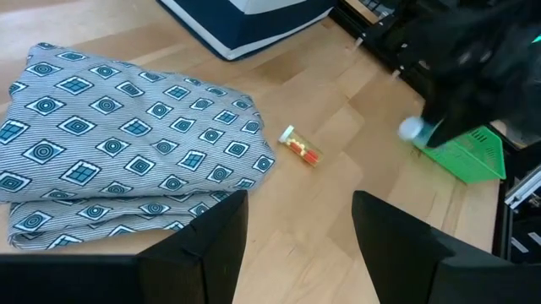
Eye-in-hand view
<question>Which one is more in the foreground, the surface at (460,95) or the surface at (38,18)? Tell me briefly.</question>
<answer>Should be the surface at (460,95).</answer>
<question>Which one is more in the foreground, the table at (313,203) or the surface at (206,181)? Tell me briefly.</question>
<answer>Should be the surface at (206,181).</answer>
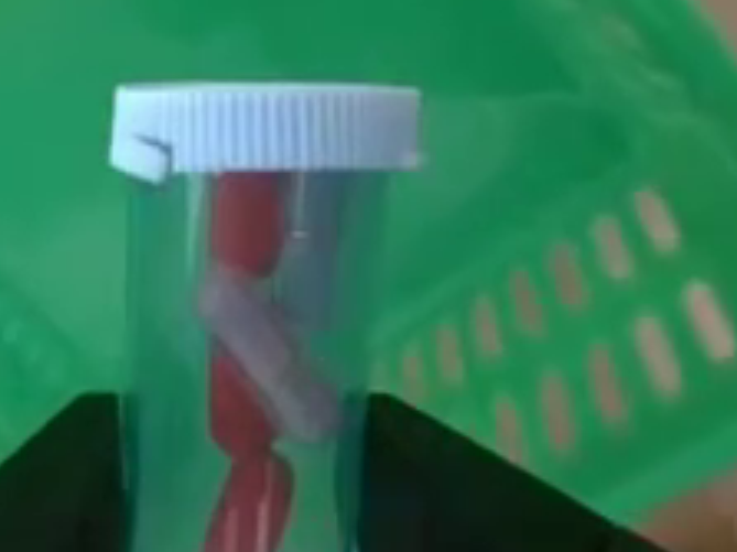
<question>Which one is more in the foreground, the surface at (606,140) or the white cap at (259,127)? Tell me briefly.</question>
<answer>Should be the white cap at (259,127).</answer>
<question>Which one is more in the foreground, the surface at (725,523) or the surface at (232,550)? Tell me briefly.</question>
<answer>Should be the surface at (232,550).</answer>
